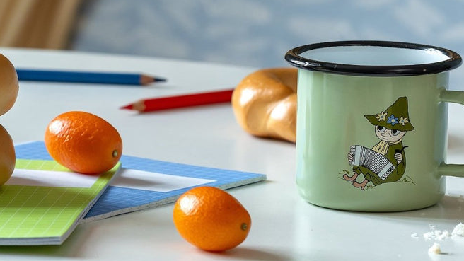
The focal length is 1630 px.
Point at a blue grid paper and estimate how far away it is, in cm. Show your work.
Location: (143, 196)
Endpoints: (16, 155), (264, 179)
Apparent size = sqrt((264 - 16)^2 + (179 - 155)^2) = 249 px
Physical size ≈ 10.7 cm
Distance from the camera = focal length * physical size / apparent size = 1630 * 10.7 / 249 = 70.0 cm
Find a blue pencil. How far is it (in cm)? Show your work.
Location: (85, 77)
Endpoints: (16, 73), (165, 80)
Apparent size = sqrt((165 - 16)^2 + (80 - 73)^2) = 149 px
Physical size ≈ 8.3 cm
Distance from the camera = focal length * physical size / apparent size = 1630 * 8.3 / 149 = 90.8 cm
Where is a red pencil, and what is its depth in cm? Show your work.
Location: (180, 100)
Endpoints: (119, 107), (231, 95)
Apparent size = sqrt((231 - 119)^2 + (107 - 95)^2) = 113 px
Physical size ≈ 5.9 cm
Distance from the camera = focal length * physical size / apparent size = 1630 * 5.9 / 113 = 85.1 cm
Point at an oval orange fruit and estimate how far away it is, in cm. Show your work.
Location: (83, 142)
Endpoints: (46, 129), (121, 155)
Apparent size = sqrt((121 - 46)^2 + (155 - 129)^2) = 79 px
Physical size ≈ 3.4 cm
Distance from the camera = focal length * physical size / apparent size = 1630 * 3.4 / 79 = 70.2 cm
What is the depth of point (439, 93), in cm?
67.4
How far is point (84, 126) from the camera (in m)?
0.697
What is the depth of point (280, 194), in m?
0.698
